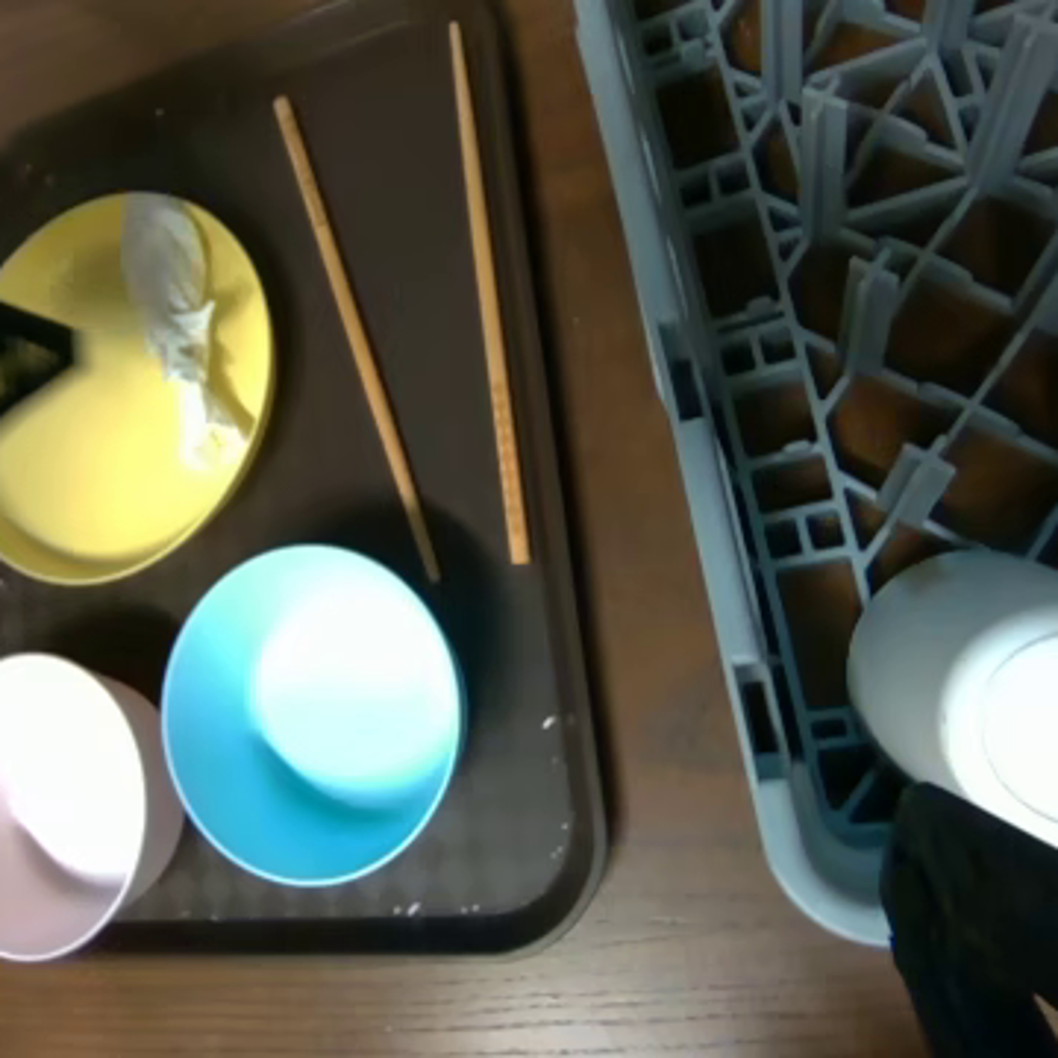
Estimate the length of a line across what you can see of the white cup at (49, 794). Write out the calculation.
Physical size ≈ 11.8 cm
Edge pixels: (17, 655), (84, 945)
Size in pixels = sqrt((84 - 17)^2 + (945 - 655)^2) = 298 px
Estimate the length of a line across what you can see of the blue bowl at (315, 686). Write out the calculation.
Physical size ≈ 11.5 cm
Edge pixels: (199, 828), (421, 605)
Size in pixels = sqrt((421 - 199)^2 + (828 - 605)^2) = 315 px
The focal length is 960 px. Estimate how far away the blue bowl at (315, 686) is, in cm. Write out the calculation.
Depth = focal length * physical size / size in pixels = 960 * 11.5 / 315 = 35.0 cm
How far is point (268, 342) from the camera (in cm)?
40.4
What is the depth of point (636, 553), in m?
0.349
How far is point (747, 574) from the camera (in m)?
0.245
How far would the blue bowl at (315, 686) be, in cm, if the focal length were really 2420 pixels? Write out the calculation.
Depth = focal length * physical size / size in pixels = 2420 * 11.5 / 315 = 88.3 cm
